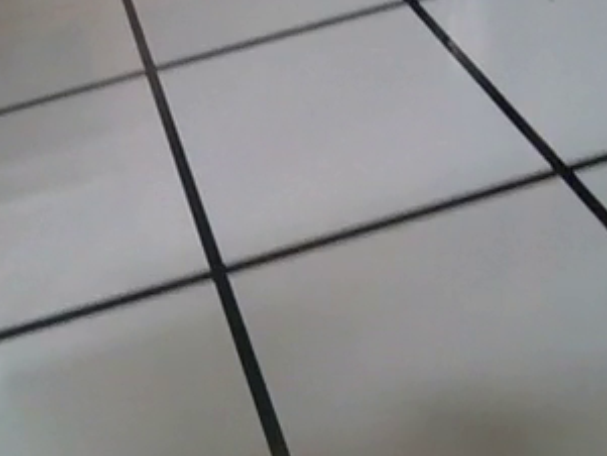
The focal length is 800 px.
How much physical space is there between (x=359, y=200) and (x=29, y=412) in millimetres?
106

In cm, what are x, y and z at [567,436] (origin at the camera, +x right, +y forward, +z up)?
(5.5, 18.0, -4.4)

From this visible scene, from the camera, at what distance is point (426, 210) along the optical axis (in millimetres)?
227

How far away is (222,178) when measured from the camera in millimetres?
241

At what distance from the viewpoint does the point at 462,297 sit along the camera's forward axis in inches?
8.11

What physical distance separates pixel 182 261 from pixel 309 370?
4.9cm

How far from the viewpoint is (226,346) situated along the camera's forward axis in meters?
0.200

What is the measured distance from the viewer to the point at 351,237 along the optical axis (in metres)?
0.222

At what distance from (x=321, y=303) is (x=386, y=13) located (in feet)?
0.445

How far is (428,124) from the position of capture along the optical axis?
0.826ft

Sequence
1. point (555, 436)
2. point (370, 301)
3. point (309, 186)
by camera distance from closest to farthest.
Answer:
point (555, 436), point (370, 301), point (309, 186)

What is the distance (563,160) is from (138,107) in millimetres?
136

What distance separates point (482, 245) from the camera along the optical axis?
0.217 metres

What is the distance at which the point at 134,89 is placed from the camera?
27.6 centimetres

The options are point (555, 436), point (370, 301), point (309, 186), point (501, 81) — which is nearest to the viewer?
point (555, 436)

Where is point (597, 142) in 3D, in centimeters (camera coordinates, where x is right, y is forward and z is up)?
(8.4, 24.1, 2.5)

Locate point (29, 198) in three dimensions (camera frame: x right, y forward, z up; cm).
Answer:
(-8.5, 24.1, 0.9)

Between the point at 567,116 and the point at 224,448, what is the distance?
145mm

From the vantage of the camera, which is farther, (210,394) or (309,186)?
(309,186)

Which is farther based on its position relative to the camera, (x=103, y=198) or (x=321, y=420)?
(x=103, y=198)

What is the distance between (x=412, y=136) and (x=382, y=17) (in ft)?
0.222

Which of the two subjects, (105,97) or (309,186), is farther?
(105,97)

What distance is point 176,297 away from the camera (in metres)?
0.211
